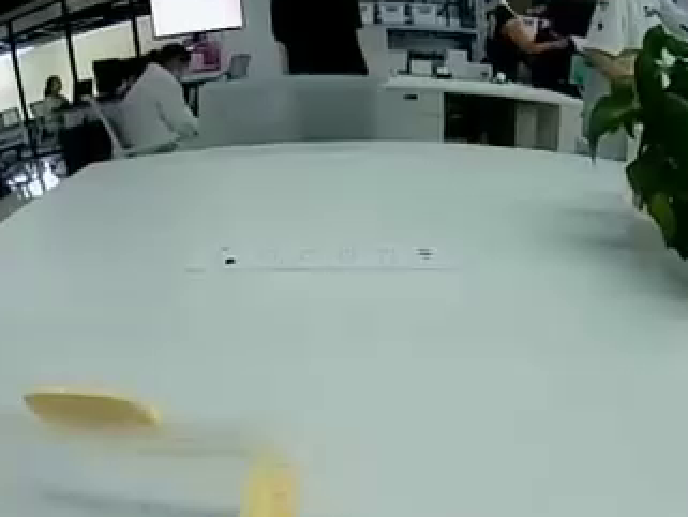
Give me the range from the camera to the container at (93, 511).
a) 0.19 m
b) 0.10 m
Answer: a
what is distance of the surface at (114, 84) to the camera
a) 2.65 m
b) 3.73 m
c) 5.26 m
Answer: b
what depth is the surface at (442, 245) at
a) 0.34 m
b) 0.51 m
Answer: b
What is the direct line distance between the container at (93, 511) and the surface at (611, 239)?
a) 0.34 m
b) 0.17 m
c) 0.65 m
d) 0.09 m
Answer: c
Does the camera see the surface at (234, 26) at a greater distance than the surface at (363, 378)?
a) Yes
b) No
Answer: a
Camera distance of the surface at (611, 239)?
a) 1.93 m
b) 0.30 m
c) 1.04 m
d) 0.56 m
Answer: d
